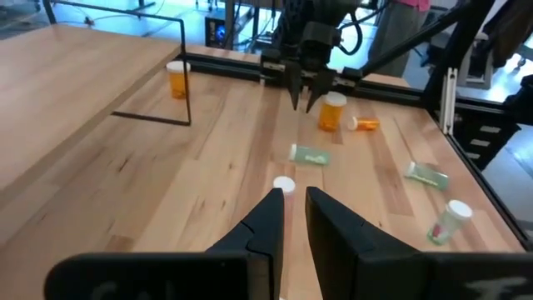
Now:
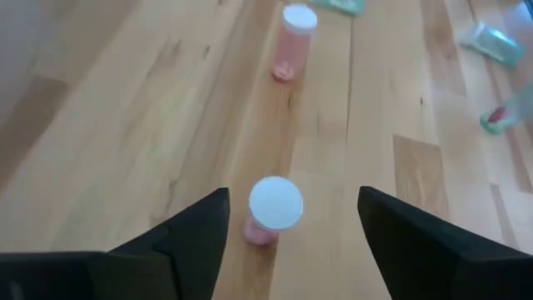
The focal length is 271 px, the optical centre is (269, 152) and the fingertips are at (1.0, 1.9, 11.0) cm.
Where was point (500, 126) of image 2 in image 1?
[441, 238]
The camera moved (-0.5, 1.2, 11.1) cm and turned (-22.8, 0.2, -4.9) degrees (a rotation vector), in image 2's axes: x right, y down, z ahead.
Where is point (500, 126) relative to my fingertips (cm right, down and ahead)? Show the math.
In image 1: (441, 238)
Lens distortion: small
With the camera's turn undone = (441, 238) rotated by (22.8, -0.2, 4.9) degrees = (428, 141)
Parallax in x = 428 - 500 = -72 px
Pixels from centre = 428 - 269 = 159 px
Depth = (focal length · move right - pixels from centre · move ahead) / parallax = (271 · (-0.5) - 159 · 11.1) / (-72) = (-135.5 - 1764.9) / (-72) = -1900.4 / (-72) = 26.4 cm
Right of the camera ≈ 22.8 cm
Down from the camera ≈ -2.6 cm
Offset = (right, down, depth) - fingertips = (22.8, -2.6, 26.4) - (1.0, 1.9, 11.0) = (21.8, -4.5, 15.4) cm
Would closing now pinch that exact spot? no
